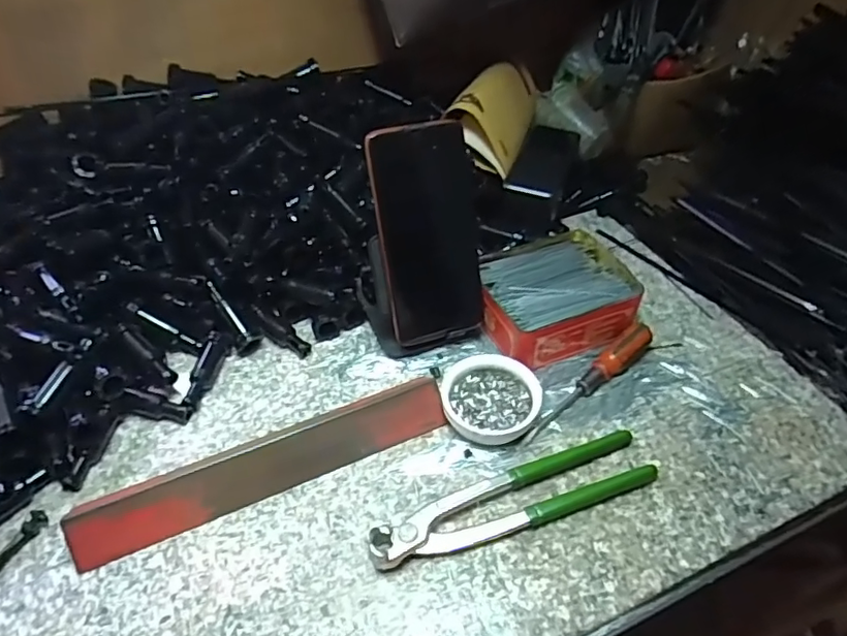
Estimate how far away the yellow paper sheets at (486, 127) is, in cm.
65.5
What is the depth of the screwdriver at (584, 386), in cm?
45.6
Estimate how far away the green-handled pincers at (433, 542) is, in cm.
39.1
